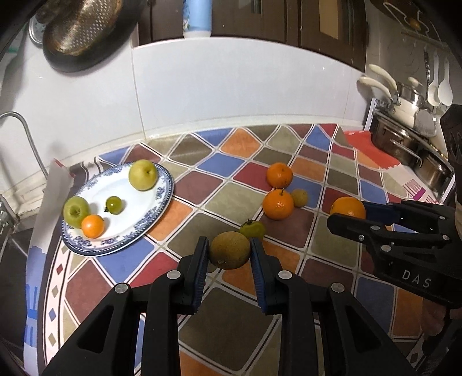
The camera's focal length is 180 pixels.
### Does the small orange at (279,176) measure wider than 20 millimetres across? Answer yes or no.
Yes

### From where the camera stands, is the blue-rimmed plate or the small green fruit at (252,229) closer?
The small green fruit

